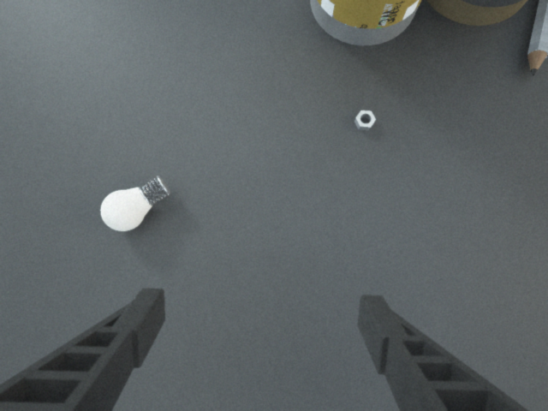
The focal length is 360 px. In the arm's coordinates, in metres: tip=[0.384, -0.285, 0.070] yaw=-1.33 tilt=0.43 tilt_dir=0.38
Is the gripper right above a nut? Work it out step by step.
Nut: at (367, 116)
Spot straight below the gripper: (270, 298)
Gap right in the image ≈ 0.052 m
Gap up in the image ≈ 0.103 m
Image right, in the arm's axes = (cos(yaw), sin(yaw)) = (cos(-1.33), sin(-1.33)) = (0.238, -0.971)
Image up, in the arm's axes = (-sin(yaw), cos(yaw)) = (0.971, 0.238)
Move = gap right × image right + gap up × image up = 0.052 × (0.238, -0.971) + 0.103 × (0.971, 0.238) = (0.112, -0.026) m
Goal = tip + move = (0.384, -0.285) + (0.112, -0.026) = (0.496, -0.311) m
Length of the move = √(0.112² + (-0.026)²) = 0.115 m
Lined up (within 0.02 m)? 0.115 ≥ 0.02, so no
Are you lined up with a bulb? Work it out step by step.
Bulb: at (132, 205)
Spot straight below the gripper: (270, 298)
Gap right in the image ≈ -0.071 m
Gap up in the image ≈ 0.044 m
Image right, in the arm's axes = (cos(yaw), sin(yaw)) = (cos(-1.33), sin(-1.33)) = (0.238, -0.971)
Image up, in the arm's axes = (-sin(yaw), cos(yaw)) = (0.971, 0.238)
Move = gap right × image right + gap up × image up = -0.071 × (0.238, -0.971) + 0.044 × (0.971, 0.238) = (0.026, 0.079) m
Goal = tip + move = (0.384, -0.285) + (0.026, 0.079) = (0.410, -0.206) m
Length of the move = √(0.026² + 0.079²) = 0.083 m
Lined up (within 0.02 m)? 0.083 ≥ 0.02, so no
